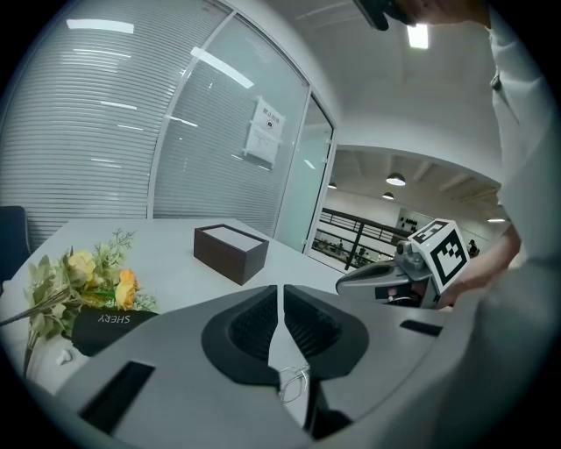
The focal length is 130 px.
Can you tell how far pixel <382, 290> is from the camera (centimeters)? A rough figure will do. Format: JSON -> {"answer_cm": 14}
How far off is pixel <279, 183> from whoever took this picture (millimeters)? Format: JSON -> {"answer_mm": 1293}
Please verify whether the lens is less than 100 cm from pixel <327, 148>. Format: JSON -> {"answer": false}
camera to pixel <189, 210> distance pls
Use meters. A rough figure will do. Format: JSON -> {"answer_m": 0.73}
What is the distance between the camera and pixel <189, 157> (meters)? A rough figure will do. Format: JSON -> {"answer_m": 0.64}
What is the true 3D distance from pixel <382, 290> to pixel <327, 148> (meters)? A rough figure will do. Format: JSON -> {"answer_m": 2.47}
